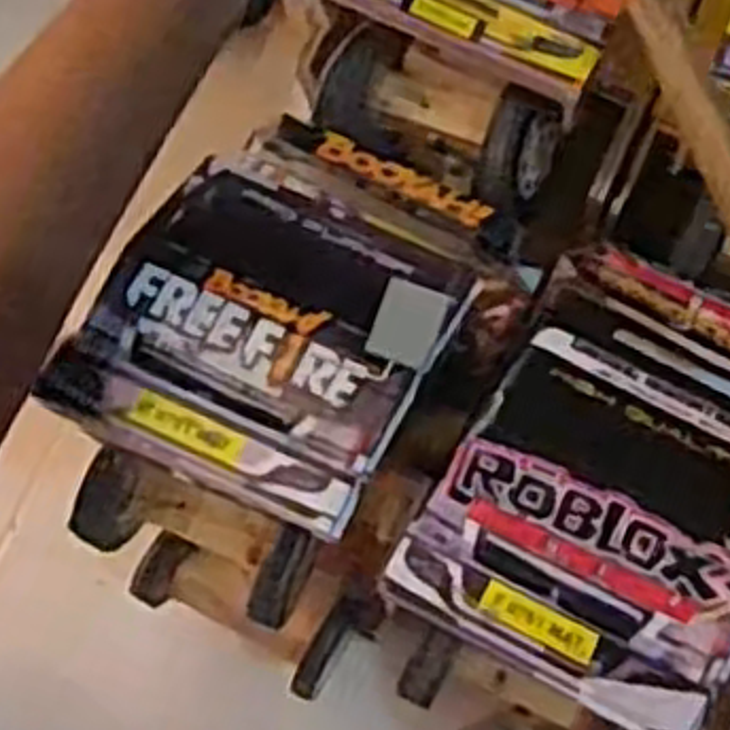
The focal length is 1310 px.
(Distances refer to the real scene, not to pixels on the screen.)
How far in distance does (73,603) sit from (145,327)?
355mm

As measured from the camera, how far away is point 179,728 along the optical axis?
70.0 centimetres

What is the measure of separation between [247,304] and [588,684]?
0.500ft

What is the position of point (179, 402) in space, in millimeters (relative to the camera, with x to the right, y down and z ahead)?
(-55, 11, 395)

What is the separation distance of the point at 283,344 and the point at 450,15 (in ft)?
0.39

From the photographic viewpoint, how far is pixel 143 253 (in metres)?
0.41

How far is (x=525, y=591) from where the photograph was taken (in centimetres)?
37.8

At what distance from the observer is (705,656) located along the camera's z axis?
1.198ft

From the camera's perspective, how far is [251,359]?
1.316 ft

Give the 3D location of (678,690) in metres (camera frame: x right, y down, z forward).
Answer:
(0.088, 0.092, 0.362)

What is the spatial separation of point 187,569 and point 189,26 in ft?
1.05

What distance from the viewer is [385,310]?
15.59 inches

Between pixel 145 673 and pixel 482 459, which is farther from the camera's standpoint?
pixel 145 673

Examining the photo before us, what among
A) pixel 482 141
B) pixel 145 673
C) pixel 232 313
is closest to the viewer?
pixel 232 313

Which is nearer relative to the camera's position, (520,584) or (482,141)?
(520,584)

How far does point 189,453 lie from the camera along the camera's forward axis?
0.39 meters

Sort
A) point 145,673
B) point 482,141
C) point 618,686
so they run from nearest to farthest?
point 618,686 → point 482,141 → point 145,673

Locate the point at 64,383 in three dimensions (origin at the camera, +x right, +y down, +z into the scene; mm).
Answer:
(-89, 5, 400)

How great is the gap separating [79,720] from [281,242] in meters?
0.38

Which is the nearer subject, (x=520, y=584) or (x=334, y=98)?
(x=520, y=584)

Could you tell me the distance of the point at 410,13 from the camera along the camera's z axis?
42.0 centimetres

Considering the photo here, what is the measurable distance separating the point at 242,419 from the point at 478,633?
0.09 m

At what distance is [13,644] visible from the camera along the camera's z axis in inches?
28.04
